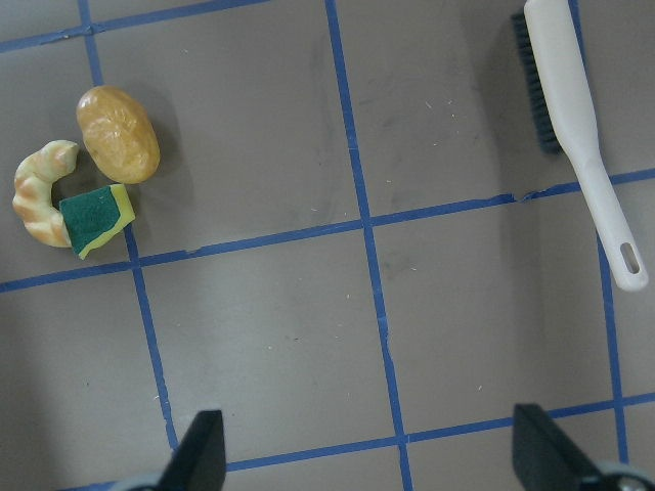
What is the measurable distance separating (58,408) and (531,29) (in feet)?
1.983

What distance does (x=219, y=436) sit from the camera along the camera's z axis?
140 mm

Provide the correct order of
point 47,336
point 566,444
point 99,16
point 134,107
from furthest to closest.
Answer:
point 47,336 → point 99,16 → point 134,107 → point 566,444

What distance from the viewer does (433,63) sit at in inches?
18.44

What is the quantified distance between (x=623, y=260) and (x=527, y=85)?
192 mm

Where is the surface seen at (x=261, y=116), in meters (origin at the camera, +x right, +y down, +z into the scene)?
(-0.067, -0.131, 0.475)

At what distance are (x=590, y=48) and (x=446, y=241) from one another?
0.771 feet

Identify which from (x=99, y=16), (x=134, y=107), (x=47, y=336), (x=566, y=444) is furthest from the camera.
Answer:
(x=47, y=336)

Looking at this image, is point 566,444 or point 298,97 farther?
point 298,97

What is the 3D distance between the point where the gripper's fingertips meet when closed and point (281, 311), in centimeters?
34.3

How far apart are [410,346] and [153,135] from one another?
13.11 inches

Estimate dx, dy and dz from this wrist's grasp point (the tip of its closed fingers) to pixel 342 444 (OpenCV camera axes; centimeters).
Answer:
(0.3, 15.6, 35.4)

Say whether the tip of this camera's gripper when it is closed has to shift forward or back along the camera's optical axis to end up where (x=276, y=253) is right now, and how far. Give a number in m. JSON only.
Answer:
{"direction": "forward", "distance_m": 0.330}

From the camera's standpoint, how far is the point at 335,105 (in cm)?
47.3

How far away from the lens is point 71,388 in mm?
509

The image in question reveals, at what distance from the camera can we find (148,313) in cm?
49.9

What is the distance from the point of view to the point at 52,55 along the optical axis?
0.470 m

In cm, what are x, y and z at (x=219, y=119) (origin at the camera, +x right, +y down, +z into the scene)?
(-10.9, -12.8, 47.6)

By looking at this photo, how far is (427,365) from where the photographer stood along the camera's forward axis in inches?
19.85

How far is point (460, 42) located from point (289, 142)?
195 millimetres

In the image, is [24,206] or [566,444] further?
[24,206]

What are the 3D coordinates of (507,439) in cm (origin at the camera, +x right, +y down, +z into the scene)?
(19.3, 20.8, 51.3)

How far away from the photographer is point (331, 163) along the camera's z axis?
1.574 ft

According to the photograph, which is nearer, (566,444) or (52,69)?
(566,444)

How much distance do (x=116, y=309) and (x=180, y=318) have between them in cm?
6.8

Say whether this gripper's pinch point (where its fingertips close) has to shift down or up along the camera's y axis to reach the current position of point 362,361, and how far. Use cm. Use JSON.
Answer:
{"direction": "down", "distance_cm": 6.4}

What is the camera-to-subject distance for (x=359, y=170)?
48.1 cm
